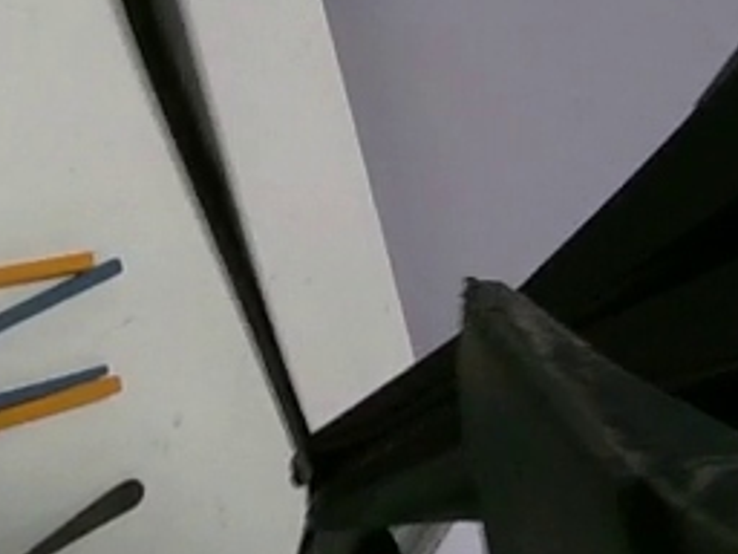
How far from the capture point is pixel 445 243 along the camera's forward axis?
0.838 meters

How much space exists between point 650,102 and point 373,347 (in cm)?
25.2

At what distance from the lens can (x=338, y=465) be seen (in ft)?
0.603

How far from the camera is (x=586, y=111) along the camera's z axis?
2.603 ft

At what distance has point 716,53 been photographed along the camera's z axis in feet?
2.501

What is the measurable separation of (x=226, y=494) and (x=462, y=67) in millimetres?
401

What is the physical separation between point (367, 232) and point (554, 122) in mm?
156

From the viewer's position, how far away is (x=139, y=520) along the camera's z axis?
1.489 feet

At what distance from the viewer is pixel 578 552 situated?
94 mm

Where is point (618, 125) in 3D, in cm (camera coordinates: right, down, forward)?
(17.0, -10.5, 79.0)

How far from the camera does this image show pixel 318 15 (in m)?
0.757

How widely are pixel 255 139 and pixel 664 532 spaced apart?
0.559 meters

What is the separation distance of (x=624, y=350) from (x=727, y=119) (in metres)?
0.038

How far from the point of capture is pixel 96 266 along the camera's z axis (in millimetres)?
451

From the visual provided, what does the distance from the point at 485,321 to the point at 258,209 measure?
1.590 ft

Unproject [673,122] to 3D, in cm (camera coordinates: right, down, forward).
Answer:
(20.3, -10.5, 77.8)

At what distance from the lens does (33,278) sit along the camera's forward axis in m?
0.409

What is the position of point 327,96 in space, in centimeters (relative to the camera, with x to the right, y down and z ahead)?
(-2.8, -12.0, 74.6)
